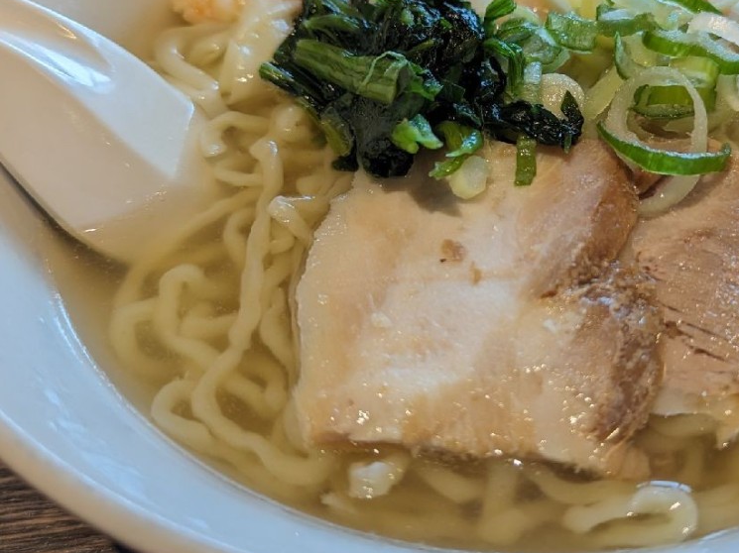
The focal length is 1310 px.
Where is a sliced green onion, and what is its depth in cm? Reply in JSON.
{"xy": [665, 157], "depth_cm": 26.8}
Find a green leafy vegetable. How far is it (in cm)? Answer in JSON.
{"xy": [419, 72], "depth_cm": 27.1}
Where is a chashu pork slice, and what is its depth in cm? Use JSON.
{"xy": [480, 318], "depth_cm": 25.8}
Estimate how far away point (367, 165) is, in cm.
28.1
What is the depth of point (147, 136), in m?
0.285
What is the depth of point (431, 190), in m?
0.279
